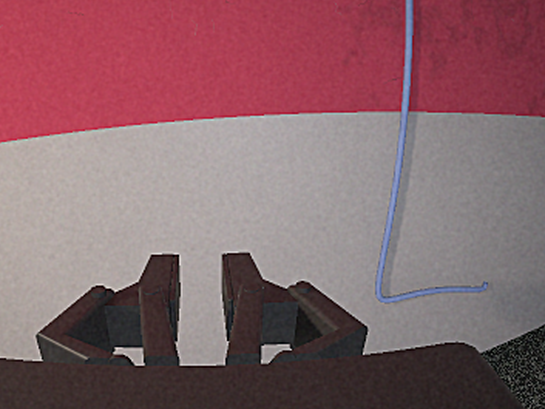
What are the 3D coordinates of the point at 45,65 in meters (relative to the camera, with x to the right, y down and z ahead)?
(-0.128, -0.083, 0.200)

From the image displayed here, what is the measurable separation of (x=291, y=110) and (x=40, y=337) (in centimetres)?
19.2

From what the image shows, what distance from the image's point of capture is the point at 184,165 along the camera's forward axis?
23.7 cm

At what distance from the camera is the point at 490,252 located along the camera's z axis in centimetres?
30.9

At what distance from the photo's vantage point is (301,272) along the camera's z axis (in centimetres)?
27.6

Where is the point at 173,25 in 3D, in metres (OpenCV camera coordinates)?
(-0.053, -0.102, 0.210)

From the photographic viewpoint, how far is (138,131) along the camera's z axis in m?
0.225

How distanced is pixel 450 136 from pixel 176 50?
19.0cm

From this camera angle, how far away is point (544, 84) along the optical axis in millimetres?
272

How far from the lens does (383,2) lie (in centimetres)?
23.0

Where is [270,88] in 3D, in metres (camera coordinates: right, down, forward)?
(0.000, -0.068, 0.233)

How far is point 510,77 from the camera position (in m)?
0.264

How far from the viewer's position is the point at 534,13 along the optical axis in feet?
0.830

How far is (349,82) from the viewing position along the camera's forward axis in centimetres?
24.2
